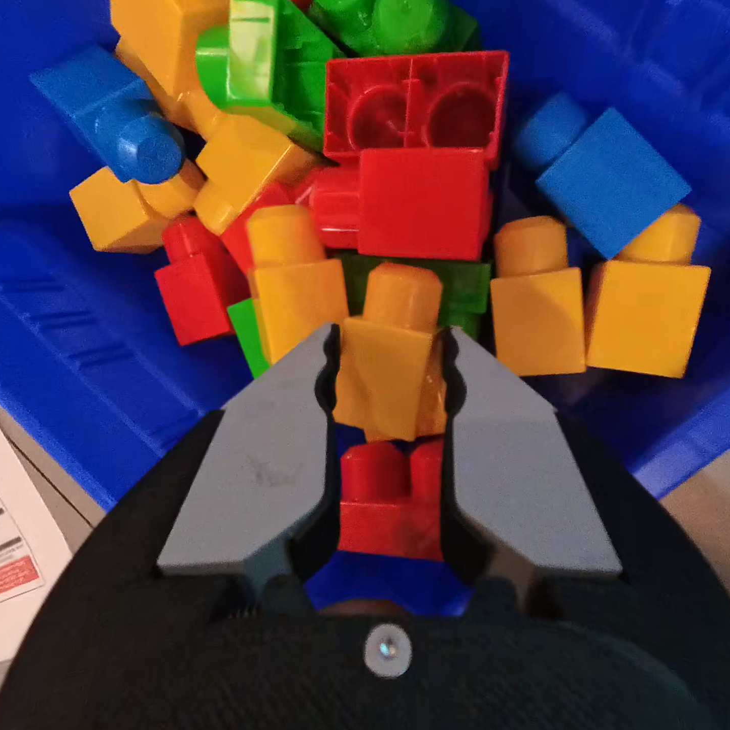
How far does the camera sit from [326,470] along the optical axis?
7.9 cm

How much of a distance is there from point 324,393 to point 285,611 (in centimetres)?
5.5

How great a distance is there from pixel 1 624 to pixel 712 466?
0.546 meters

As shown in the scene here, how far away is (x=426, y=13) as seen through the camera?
0.434ft

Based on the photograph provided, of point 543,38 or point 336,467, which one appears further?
point 543,38

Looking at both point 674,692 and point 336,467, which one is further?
point 336,467

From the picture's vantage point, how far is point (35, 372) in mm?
162

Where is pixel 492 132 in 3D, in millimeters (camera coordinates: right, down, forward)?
(43, -77, 133)

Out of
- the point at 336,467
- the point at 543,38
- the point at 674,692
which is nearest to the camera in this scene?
the point at 674,692

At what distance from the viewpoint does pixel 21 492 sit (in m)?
0.333

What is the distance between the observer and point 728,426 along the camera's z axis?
0.117 meters

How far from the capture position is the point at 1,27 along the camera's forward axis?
16.0 centimetres

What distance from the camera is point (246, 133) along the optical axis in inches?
6.72

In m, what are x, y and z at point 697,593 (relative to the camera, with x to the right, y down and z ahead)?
(0.048, 0.033, 0.056)

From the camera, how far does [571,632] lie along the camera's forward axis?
50 millimetres

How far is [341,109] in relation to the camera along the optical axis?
156mm

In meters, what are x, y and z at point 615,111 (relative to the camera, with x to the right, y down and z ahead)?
(0.080, -0.081, 0.125)

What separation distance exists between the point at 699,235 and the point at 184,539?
193 mm

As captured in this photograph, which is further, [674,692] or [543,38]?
[543,38]

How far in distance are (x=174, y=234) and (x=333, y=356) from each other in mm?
126

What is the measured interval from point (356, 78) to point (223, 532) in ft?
0.512

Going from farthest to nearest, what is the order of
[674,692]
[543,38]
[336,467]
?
[543,38] → [336,467] → [674,692]

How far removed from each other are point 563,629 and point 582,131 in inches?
5.77
